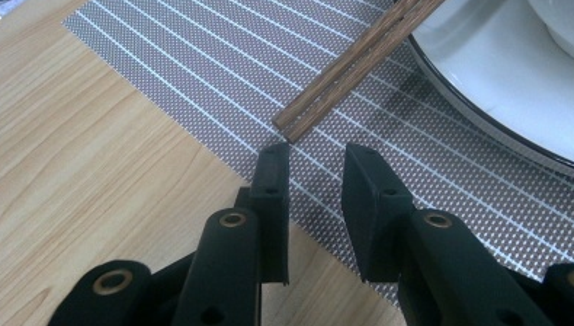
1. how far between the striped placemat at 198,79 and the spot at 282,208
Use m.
0.11 m
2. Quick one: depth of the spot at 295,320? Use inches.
4 in
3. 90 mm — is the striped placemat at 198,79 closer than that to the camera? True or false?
false
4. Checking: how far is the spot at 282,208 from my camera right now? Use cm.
8 cm
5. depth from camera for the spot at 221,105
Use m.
0.16 m
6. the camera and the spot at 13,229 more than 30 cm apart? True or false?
false
